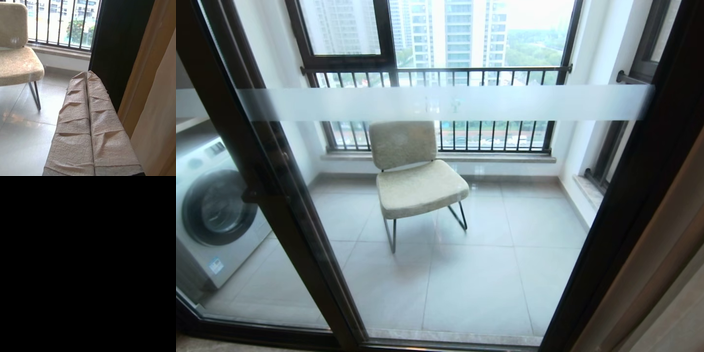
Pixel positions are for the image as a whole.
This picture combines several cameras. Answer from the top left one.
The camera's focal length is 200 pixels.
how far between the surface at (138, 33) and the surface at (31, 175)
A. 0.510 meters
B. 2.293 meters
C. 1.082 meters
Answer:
C.
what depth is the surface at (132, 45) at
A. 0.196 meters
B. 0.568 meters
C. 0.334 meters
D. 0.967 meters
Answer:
B.
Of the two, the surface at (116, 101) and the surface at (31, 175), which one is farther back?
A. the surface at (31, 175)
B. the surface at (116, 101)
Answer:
A.
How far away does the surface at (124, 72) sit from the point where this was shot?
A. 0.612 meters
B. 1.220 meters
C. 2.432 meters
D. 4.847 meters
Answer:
A.
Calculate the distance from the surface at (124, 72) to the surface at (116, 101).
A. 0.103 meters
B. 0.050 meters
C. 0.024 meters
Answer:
A.
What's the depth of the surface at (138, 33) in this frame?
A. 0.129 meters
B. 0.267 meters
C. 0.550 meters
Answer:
C.
